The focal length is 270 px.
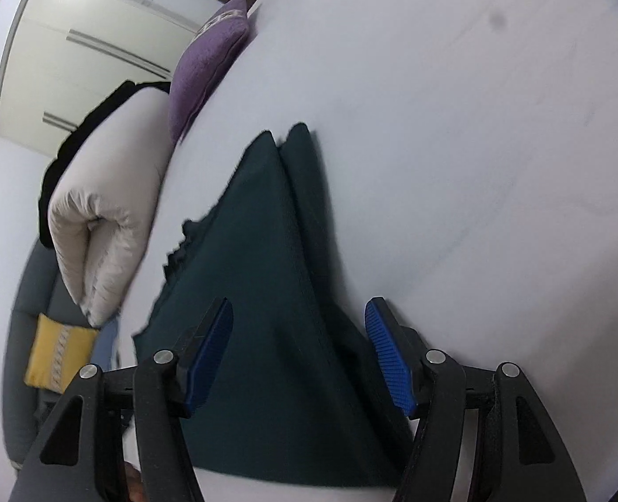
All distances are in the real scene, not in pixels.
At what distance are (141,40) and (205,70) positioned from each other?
2.13 m

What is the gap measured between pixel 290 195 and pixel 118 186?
0.68 metres

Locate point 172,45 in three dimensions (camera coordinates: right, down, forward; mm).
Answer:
(-1230, -1843, 1698)

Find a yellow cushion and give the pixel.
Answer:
(60, 359)

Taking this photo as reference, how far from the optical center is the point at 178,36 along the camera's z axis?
166.5 cm

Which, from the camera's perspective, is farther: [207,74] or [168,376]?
[207,74]

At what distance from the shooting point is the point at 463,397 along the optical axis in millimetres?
58

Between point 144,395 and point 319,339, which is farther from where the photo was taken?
point 319,339

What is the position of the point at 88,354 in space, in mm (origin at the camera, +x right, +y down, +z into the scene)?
(-1235, 613, 1078)

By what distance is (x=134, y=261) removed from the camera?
0.62 m

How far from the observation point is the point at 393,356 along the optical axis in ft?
0.28

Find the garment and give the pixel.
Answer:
(260, 260)

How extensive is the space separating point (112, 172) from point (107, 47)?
2145 millimetres

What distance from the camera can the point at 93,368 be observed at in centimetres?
6.3

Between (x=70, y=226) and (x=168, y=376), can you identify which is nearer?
(x=168, y=376)

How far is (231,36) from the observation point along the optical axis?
0.48 m

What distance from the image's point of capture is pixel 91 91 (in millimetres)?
1545

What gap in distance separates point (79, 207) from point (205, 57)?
48.0cm

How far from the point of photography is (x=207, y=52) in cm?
49.1
